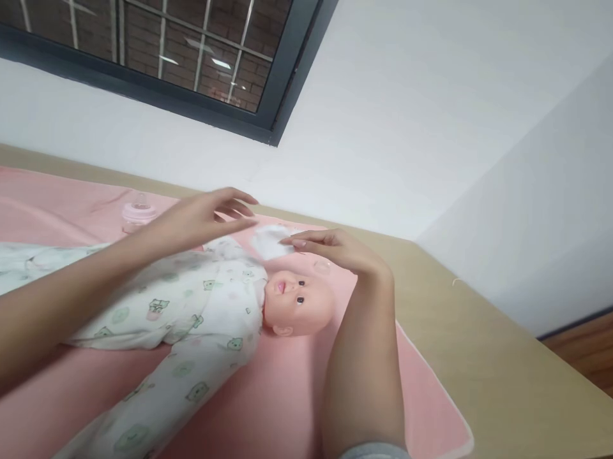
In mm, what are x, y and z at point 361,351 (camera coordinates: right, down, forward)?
(61, 181, 236)

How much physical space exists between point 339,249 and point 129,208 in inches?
14.06

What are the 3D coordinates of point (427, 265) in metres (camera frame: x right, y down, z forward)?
(0.439, 0.176, 0.780)

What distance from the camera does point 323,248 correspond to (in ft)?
0.887

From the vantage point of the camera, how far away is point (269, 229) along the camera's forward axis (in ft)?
0.937

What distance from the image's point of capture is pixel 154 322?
0.222m

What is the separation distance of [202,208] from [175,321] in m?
0.169

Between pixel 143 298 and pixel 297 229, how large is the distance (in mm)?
402

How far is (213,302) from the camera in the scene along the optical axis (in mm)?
246

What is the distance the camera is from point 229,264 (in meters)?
0.307

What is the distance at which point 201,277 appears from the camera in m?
0.262

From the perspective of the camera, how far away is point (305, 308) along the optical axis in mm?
276

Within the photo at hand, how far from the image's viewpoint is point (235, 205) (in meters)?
0.262

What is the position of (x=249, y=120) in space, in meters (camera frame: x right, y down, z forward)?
(-0.178, -0.450, 0.638)

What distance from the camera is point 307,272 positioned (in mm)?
520
